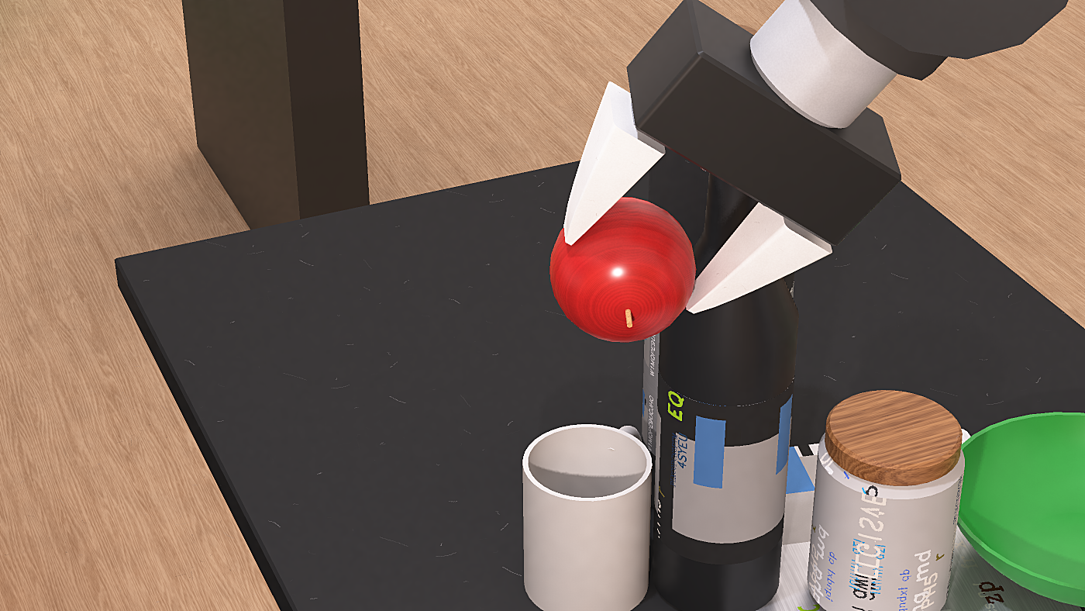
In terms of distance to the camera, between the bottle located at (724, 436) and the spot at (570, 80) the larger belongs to the spot at (570, 80).
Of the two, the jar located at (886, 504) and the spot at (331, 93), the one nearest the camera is the jar located at (886, 504).
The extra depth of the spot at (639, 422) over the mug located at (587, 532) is 0.21 m.
